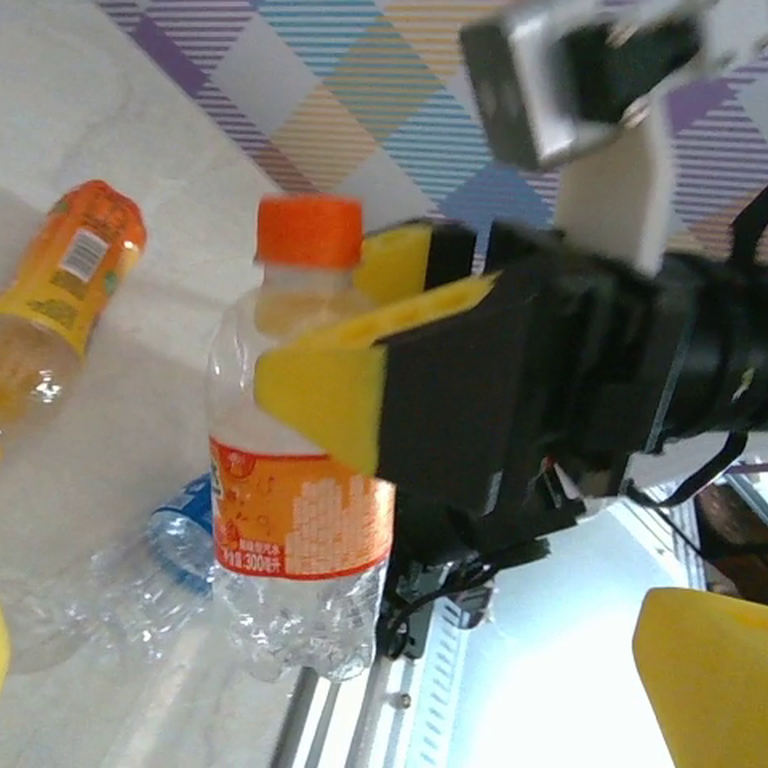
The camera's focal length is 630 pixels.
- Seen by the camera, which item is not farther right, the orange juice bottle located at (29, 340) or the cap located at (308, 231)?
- The orange juice bottle.
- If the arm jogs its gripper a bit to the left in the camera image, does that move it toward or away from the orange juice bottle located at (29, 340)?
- Toward.
